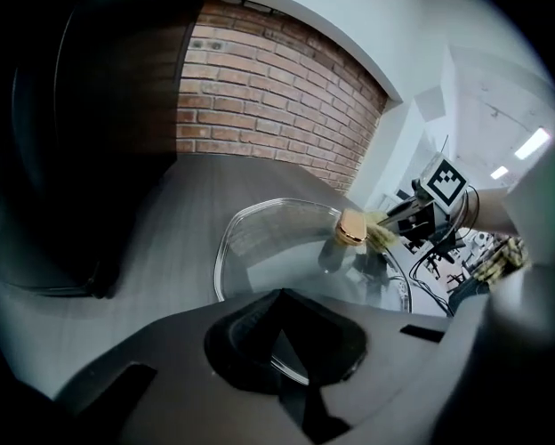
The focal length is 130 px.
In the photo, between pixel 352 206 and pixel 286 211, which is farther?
pixel 352 206

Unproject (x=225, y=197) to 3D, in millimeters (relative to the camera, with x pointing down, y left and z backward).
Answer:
(-52, 107, -263)

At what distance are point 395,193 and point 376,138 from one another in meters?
0.596

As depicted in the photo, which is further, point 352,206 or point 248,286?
point 352,206

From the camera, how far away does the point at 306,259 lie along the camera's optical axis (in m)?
0.180

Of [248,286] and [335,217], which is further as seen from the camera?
[335,217]

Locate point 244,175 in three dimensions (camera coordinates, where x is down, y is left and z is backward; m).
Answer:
(-0.138, 0.098, -0.378)

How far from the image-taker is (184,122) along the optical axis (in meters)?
0.389

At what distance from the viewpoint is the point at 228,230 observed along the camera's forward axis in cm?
17.9

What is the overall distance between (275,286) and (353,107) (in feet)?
3.237

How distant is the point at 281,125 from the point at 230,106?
0.242 metres

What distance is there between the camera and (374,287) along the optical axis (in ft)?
0.527

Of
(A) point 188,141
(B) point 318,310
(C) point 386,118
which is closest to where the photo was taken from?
(B) point 318,310

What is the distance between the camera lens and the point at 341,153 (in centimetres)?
77.9

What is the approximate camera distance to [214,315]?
0.203ft

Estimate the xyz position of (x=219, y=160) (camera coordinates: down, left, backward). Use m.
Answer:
(-0.231, 0.218, -0.454)

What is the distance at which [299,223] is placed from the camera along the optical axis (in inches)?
9.68

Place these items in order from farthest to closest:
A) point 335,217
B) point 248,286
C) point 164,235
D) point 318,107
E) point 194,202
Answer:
point 318,107 → point 335,217 → point 194,202 → point 164,235 → point 248,286

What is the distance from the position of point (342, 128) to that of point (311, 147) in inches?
9.80

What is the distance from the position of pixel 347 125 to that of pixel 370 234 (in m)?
0.781

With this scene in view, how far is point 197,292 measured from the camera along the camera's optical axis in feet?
0.373

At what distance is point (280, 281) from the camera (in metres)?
0.145

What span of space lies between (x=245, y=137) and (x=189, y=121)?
0.242 metres
